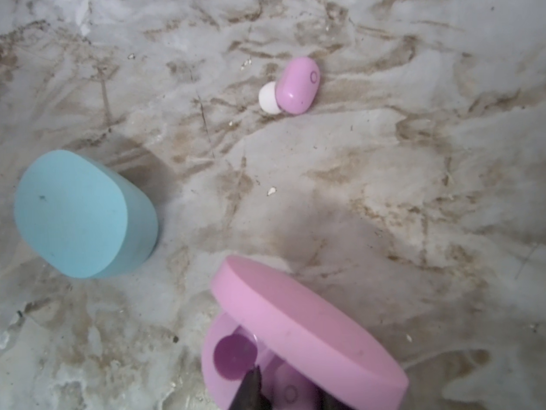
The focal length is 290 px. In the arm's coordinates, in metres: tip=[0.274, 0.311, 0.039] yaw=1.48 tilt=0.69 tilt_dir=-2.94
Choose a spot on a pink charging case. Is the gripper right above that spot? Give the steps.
Pink charging case: at (214, 394)
Going straight down, the gripper lands at: (288, 385)
Offset right in the picture ≈ -0.028 m
Offset up in the picture ≈ -0.006 m
Picture right, in the arm's axes = (cos(yaw), sin(yaw)) = (cos(1.48), sin(1.48)) = (0.091, 0.996)
Picture up, in the arm's axes = (-sin(yaw), cos(yaw)) = (-0.996, 0.091)
Move = offset right * picture right + offset up * picture up = -0.028 * (0.091, 0.996) + (-0.006) * (-0.996, 0.091) = (0.003, -0.028) m
Target = tip + move = (0.274, 0.311) + (0.003, -0.028) = (0.277, 0.283) m
Distance to move = sqrt(0.003^2 + (-0.028)^2) = 0.028 m
Lined up (within 0.02 m)? 0.028 >= 0.02, so no
